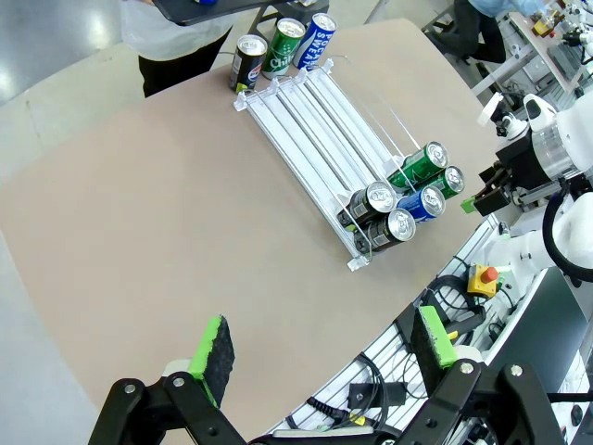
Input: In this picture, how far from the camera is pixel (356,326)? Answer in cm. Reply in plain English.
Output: About 56.7 centimeters from the camera.
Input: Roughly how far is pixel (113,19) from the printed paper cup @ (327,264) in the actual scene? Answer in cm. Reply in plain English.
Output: No printed paper cup in view, so I can't say.
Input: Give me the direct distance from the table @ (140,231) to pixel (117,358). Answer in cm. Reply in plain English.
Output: Somewhere around 20.3 centimeters.
